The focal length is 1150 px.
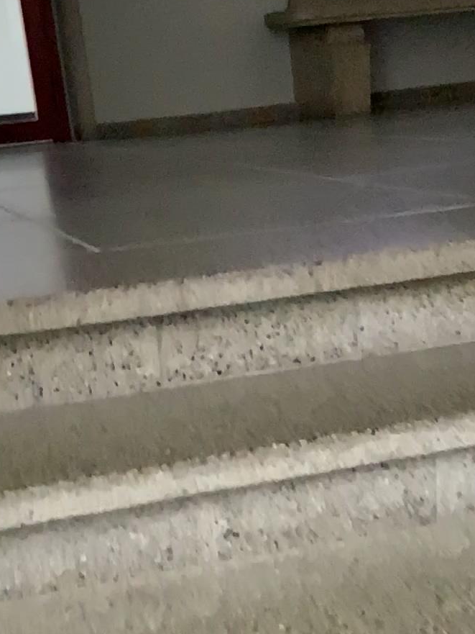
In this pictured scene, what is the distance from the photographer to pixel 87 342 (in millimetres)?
1685

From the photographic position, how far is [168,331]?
1.72m

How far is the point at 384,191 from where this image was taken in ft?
7.80

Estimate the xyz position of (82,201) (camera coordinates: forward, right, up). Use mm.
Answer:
(2720, -357, 263)

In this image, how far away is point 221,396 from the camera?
166cm

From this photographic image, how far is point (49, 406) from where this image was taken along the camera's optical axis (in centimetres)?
166

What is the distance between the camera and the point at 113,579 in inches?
56.6

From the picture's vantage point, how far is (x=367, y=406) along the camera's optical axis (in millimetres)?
1605

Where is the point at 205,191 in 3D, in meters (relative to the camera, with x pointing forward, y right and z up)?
(2.64, -0.07, 0.28)

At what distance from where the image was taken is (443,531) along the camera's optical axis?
1498 mm

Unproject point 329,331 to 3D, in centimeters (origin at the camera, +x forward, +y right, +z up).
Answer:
(176, 14, -2)

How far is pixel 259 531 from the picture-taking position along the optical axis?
1.47 meters
